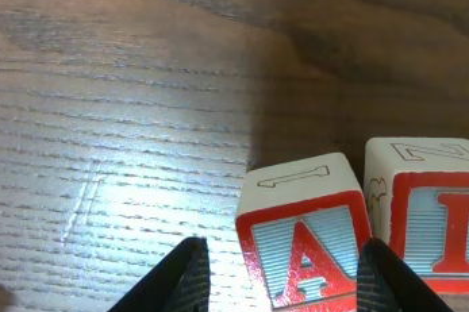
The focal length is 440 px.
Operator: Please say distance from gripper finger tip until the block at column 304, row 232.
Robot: 0.9 centimetres
